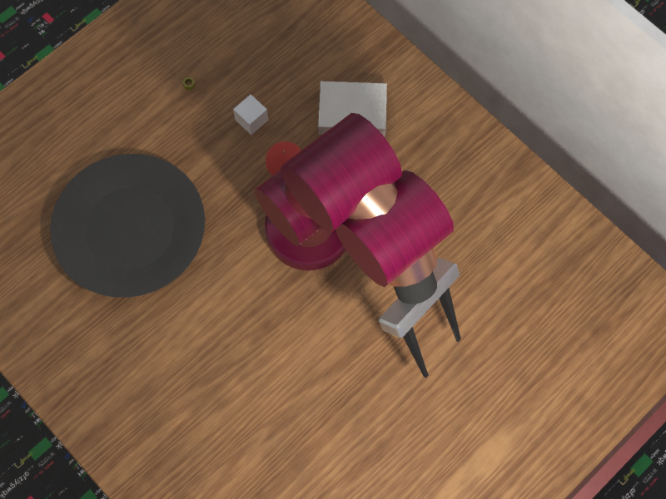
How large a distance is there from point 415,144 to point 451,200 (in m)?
0.120

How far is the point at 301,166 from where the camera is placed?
134.3 centimetres

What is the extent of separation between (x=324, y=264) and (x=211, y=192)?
23.9 centimetres

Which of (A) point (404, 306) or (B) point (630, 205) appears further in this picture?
(B) point (630, 205)

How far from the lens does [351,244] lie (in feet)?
4.648

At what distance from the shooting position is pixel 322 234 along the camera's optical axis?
169.4 cm

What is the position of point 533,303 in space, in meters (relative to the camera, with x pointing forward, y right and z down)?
(1.729, 0.330, 0.090)

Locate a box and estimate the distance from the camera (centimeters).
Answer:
[352,101], 182.1 centimeters

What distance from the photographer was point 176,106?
6.076 feet

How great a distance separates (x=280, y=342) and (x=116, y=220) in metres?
0.351

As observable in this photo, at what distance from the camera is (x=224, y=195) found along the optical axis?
1794mm

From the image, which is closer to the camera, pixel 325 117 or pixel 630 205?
pixel 325 117

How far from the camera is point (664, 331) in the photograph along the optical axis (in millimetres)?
1714

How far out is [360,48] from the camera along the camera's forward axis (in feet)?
6.209

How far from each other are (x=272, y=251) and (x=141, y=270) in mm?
219

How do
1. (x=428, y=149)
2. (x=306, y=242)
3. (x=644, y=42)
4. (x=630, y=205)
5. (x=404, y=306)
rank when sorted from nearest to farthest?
(x=404, y=306) → (x=644, y=42) → (x=306, y=242) → (x=428, y=149) → (x=630, y=205)

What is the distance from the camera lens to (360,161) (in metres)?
1.345

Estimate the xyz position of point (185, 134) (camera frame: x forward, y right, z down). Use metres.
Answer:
(1.834, -0.258, -0.202)
